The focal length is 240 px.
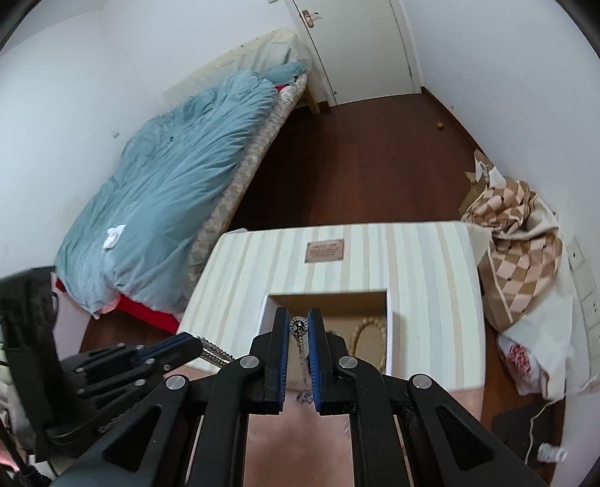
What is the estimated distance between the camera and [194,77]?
1836 mm

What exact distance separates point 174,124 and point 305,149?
3.737 ft

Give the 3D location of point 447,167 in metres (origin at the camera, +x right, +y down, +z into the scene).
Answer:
(0.804, -0.424, 1.087)

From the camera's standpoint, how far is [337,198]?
1217mm

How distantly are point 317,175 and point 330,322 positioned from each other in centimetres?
117.1

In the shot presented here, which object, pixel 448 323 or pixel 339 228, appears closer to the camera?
pixel 448 323

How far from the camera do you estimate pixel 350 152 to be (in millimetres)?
1453

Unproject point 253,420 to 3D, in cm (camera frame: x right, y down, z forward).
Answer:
(-7.1, 27.2, 29.3)

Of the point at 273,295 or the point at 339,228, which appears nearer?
the point at 273,295

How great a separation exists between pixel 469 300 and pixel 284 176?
4.565 feet

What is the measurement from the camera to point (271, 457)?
0.802 ft

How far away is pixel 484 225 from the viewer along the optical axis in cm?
56.5

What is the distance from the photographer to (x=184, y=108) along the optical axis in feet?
5.163

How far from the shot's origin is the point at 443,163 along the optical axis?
1.117m

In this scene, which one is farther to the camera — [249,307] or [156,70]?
[156,70]

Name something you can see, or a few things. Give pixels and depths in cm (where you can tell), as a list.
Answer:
- checked cloth [522,238]
- box [327,297]: 32.5 cm
- blue duvet [175,191]: 59.8 cm
- thin silver necklace [304,363]
- round dark pendant [298,325]

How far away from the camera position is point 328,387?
6.7 centimetres

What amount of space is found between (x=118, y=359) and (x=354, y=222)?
1.039 m
